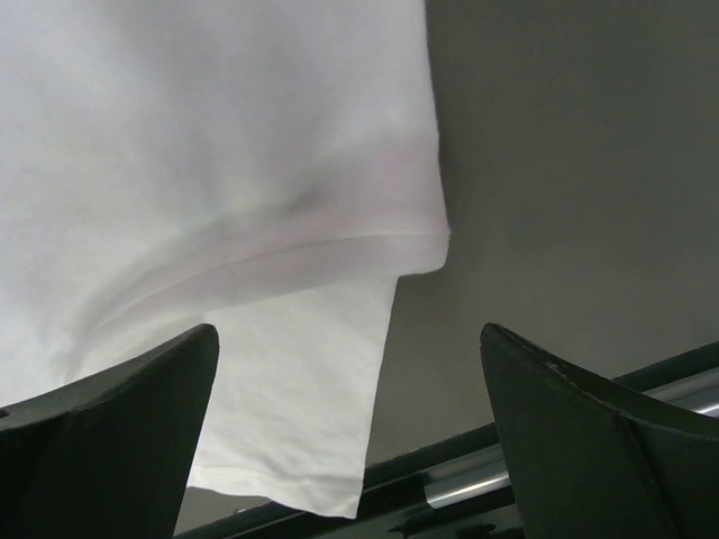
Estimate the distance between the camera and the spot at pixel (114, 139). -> 14.8 cm
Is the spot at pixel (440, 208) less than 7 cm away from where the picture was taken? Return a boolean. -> False
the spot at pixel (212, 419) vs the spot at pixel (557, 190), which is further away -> The spot at pixel (212, 419)
